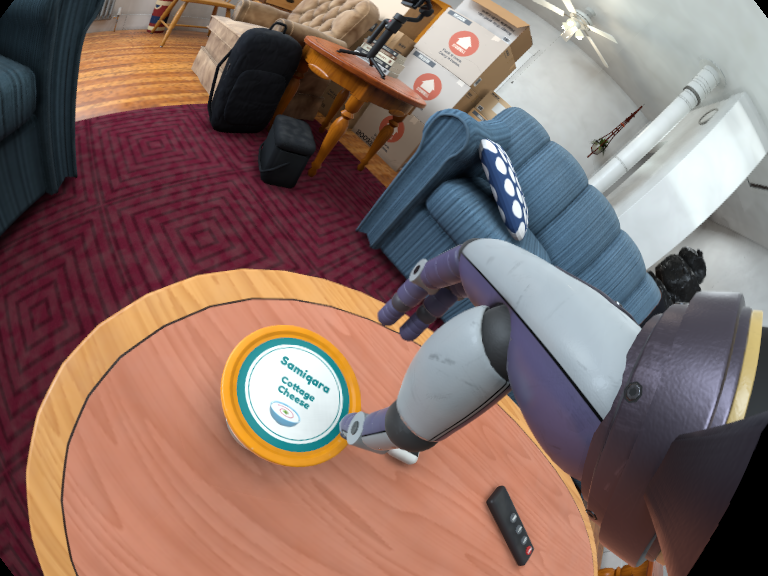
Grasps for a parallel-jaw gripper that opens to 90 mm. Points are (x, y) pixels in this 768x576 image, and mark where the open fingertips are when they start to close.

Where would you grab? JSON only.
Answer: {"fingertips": [[498, 548], [515, 503]]}

